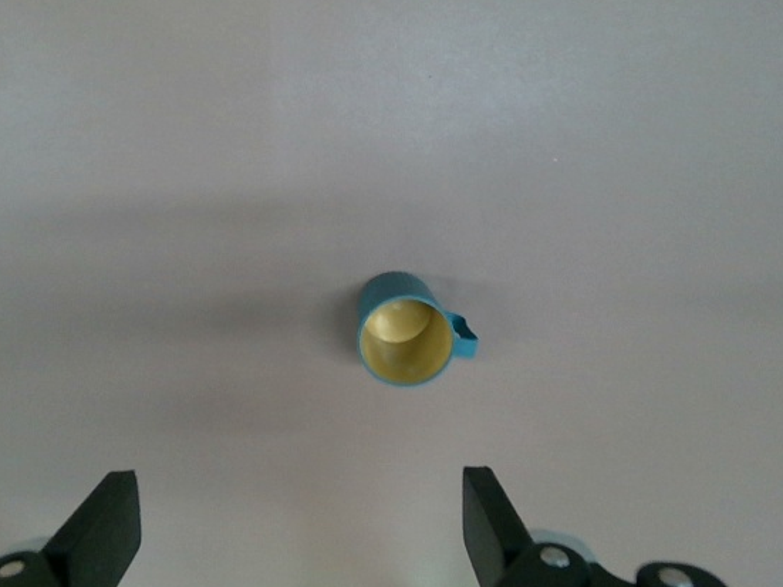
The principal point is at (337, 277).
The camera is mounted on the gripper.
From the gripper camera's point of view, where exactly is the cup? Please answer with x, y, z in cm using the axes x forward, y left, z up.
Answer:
(55.0, -7.1, -6.1)
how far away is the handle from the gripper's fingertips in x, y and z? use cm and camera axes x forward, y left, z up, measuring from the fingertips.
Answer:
(31.5, -12.2, 0.7)
